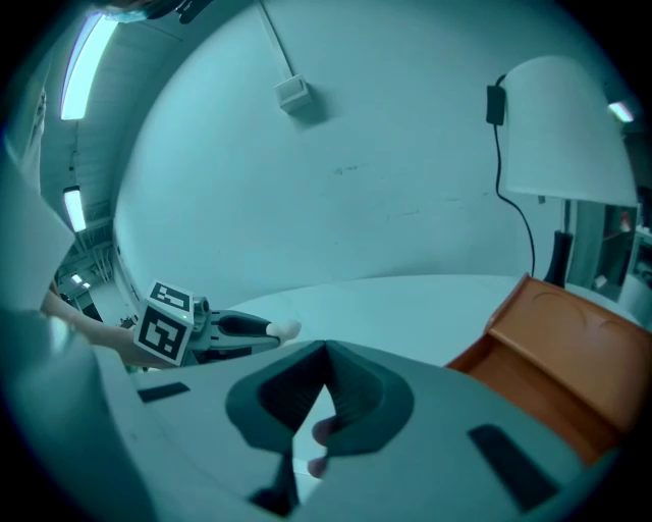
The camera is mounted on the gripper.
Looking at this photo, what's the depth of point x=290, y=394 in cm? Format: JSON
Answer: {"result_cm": 6.3}
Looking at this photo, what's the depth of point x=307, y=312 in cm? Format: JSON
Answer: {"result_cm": 37.7}
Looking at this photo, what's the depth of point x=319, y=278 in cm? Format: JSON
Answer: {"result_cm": 49.9}
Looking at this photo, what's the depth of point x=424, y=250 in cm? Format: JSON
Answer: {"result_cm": 38.6}
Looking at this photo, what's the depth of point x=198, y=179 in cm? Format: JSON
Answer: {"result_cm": 48.2}
